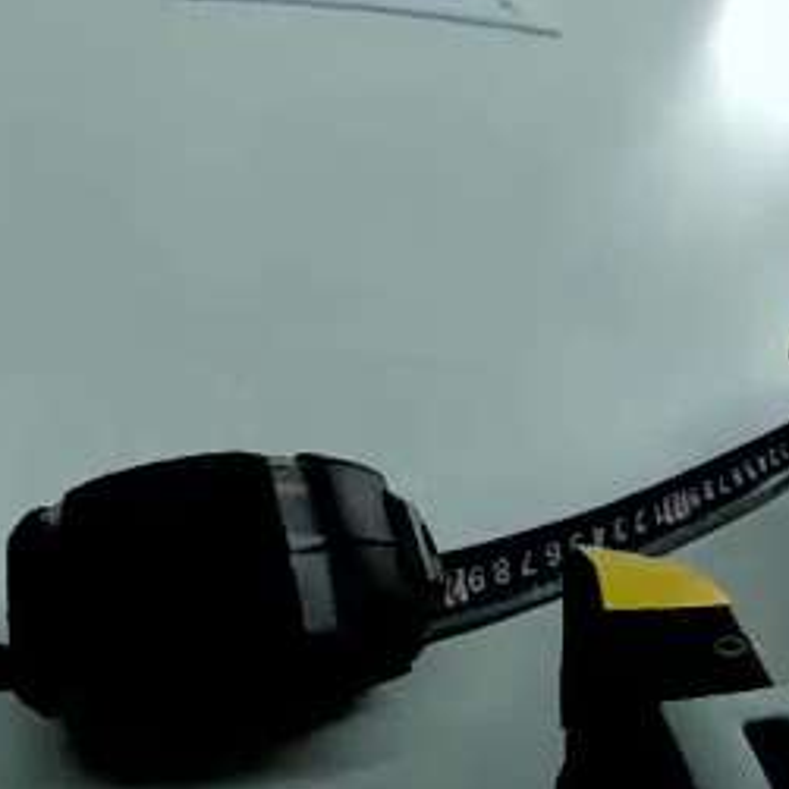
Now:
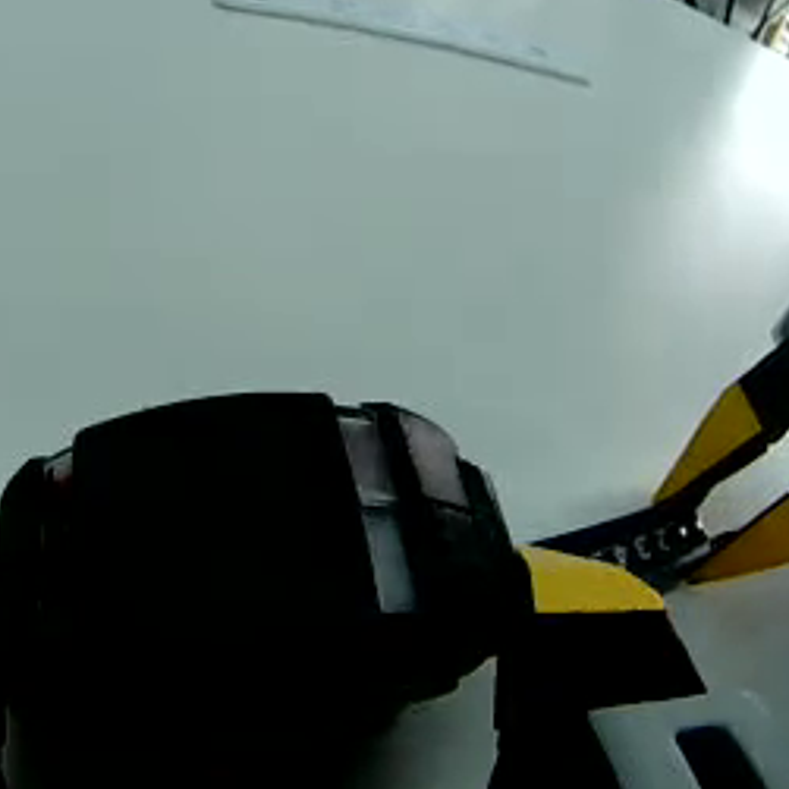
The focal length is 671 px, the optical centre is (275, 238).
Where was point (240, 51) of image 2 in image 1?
[209, 43]
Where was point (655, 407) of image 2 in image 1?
[635, 379]
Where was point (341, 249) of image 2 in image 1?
[319, 249]
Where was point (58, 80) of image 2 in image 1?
[30, 97]
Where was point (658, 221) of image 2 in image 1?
[639, 179]
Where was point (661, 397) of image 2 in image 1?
[642, 368]
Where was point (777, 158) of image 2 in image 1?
[763, 93]
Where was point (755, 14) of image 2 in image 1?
out of view
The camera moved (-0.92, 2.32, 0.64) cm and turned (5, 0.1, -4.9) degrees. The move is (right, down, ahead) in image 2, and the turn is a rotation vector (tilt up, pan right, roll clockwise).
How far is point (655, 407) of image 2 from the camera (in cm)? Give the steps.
In image 1: (635, 379)
Lens distortion: too large to triangulate
Depth by eye ≈ 22.1 cm
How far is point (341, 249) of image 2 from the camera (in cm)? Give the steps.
In image 1: (319, 249)
Lens distortion: small
Corrected for the turn = (319, 249) rotated by (-5, -0.1, 4.9) degrees = (314, 311)
Disparity in y = 311 − 249 = 62 px
Pixels from centre = 311 − 238 = 73 px
Depth = (focal length × move down − pixels from centre × move ahead) ÷ disparity = (671 × 2.32 − 73 × 0.64) ÷ 62 = (1556.72 − 46.72) ÷ 62 = 1510 ÷ 62 = 24.4 cm
